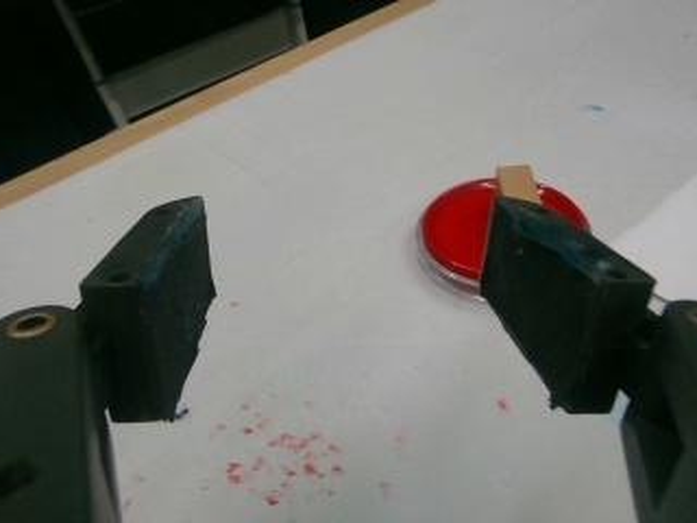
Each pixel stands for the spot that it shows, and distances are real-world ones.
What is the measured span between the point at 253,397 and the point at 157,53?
1648 mm

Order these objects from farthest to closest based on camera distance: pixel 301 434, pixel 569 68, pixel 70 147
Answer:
pixel 70 147
pixel 569 68
pixel 301 434

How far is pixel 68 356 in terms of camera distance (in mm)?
64

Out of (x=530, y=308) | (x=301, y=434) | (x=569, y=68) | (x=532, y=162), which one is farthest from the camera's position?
(x=569, y=68)

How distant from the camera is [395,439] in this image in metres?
0.177

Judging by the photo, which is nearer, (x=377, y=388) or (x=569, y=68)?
(x=377, y=388)

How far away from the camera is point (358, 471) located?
17.0cm

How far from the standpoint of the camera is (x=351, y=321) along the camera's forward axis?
0.221m

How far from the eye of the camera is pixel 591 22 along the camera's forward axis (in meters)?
0.427

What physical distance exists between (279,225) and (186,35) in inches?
62.25

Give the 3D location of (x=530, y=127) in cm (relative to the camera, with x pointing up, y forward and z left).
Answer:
(8.8, 31.8, -11.9)

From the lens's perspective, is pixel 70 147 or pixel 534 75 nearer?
pixel 534 75

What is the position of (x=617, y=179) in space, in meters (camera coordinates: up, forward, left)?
(0.045, 0.266, -0.147)

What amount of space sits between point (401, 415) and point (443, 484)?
0.029 m

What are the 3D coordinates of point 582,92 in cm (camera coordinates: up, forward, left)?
(11.9, 33.9, -16.4)

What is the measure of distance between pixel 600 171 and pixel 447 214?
9.9cm

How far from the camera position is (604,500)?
15.4cm

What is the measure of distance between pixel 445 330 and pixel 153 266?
15.5 centimetres

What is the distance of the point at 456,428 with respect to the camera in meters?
0.178

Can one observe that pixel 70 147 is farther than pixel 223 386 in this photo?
Yes

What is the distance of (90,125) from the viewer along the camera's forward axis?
1527 mm

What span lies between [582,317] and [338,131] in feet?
0.976

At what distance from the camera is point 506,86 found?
1.197 ft
